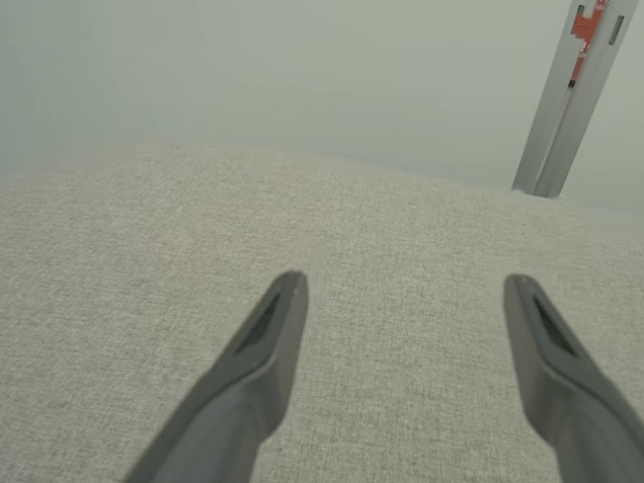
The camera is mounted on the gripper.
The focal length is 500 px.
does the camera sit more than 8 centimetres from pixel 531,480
yes

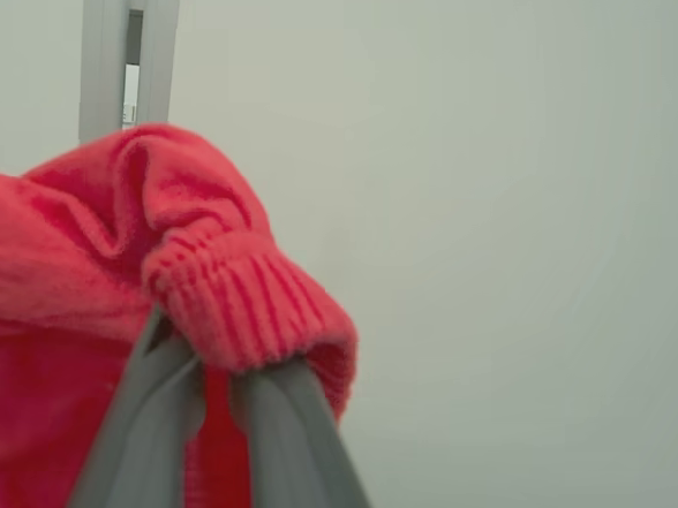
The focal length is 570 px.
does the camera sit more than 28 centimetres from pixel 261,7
yes

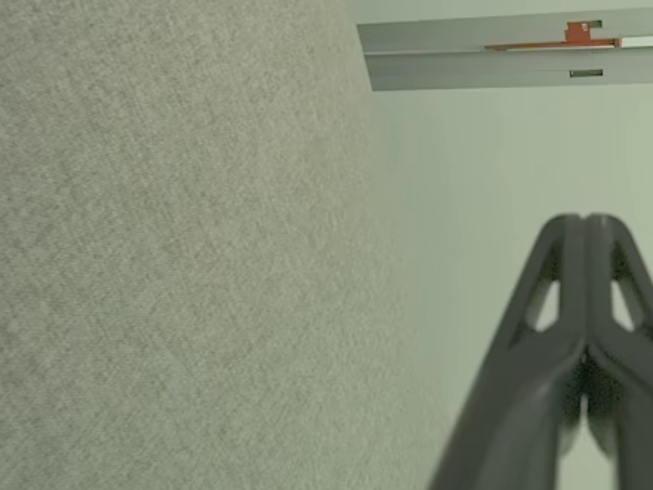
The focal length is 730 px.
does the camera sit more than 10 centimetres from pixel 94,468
yes

